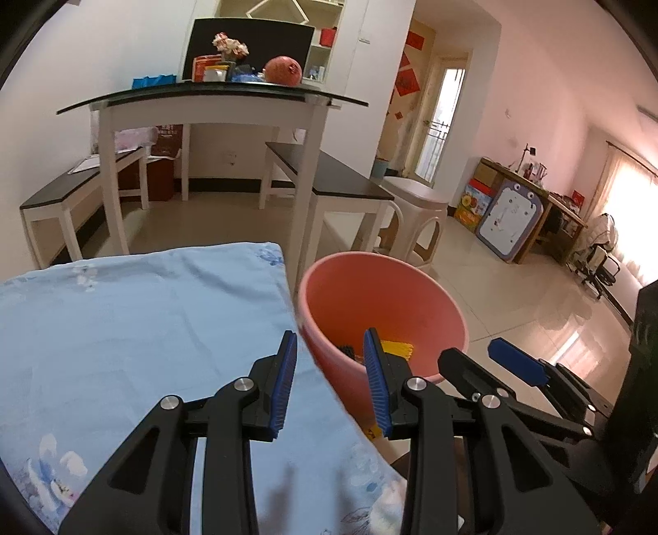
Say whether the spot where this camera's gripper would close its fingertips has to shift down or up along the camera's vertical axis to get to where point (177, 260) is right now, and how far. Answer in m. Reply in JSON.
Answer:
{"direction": "up", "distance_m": 0.049}

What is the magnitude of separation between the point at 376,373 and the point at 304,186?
664 mm

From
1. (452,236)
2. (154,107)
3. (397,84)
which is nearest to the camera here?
(154,107)

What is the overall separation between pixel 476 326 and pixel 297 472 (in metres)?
1.268

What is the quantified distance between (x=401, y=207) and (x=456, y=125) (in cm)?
198.5

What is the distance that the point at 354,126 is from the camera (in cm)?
168.9

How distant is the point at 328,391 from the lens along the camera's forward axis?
8.61 inches

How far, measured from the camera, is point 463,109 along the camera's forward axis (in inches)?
77.35

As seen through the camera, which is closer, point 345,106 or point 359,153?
point 345,106

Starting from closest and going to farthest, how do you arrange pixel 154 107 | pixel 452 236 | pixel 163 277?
pixel 163 277 → pixel 154 107 → pixel 452 236

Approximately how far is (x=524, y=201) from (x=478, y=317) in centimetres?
137.0

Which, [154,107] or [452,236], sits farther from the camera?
[452,236]

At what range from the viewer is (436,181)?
8.307 feet

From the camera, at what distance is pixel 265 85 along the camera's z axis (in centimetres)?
37.7

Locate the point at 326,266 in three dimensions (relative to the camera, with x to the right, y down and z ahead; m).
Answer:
(-0.005, -0.007, 0.340)

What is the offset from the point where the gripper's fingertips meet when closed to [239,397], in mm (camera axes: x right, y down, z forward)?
(-29, 6, -61)

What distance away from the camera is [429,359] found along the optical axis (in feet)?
1.122

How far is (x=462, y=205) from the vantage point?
234.5cm

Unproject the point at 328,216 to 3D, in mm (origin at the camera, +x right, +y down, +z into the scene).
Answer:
(-12, -379, 1723)

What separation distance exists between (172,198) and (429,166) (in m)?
2.887

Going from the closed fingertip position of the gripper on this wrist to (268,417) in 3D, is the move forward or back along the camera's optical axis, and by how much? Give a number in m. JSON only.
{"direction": "back", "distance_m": 0.064}

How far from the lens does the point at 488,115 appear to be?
1.799 metres

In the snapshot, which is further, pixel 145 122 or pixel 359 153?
pixel 359 153

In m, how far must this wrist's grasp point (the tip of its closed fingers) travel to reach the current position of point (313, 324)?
0.116

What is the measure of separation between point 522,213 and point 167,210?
278.9 centimetres

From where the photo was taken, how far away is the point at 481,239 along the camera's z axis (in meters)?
2.136

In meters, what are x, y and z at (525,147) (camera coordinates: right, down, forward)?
(2.353, -1.488, 2.087)
